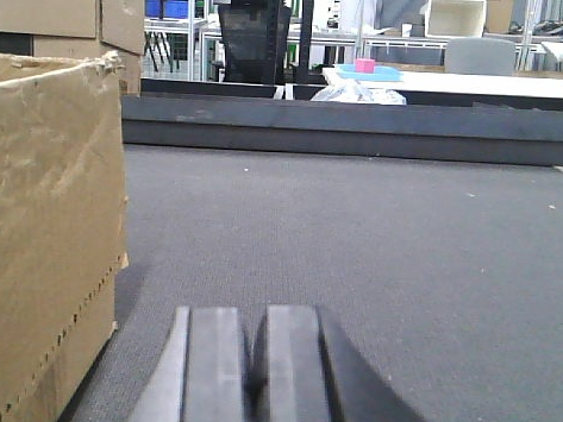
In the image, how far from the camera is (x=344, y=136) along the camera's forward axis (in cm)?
100.4

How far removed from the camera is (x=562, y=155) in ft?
3.408

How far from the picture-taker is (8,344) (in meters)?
0.240

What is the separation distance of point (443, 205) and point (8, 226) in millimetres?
611

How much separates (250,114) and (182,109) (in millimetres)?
115

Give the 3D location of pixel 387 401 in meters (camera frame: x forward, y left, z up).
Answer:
(0.086, -0.015, -0.027)

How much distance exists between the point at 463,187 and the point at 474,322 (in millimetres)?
380

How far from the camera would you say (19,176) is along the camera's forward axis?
9.48 inches

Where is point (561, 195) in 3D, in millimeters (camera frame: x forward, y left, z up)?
(817, -374, 22)

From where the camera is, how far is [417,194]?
794 mm

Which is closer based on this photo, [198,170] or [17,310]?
[17,310]

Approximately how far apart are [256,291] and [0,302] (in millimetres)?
300

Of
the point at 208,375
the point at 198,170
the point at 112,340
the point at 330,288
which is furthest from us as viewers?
the point at 198,170

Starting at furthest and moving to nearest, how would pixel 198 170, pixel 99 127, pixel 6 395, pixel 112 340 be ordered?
pixel 198 170, pixel 112 340, pixel 99 127, pixel 6 395

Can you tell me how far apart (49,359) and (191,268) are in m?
0.259

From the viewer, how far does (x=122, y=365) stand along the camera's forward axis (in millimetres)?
396

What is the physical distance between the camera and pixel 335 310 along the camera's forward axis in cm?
50.1

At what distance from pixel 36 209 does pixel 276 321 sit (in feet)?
0.628

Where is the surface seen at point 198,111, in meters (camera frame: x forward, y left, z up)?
(0.980, 0.140, 0.169)

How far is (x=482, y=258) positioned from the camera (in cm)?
60.8

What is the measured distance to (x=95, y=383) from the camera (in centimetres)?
37.4

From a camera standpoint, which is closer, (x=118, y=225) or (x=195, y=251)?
(x=118, y=225)

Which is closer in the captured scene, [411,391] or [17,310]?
[17,310]
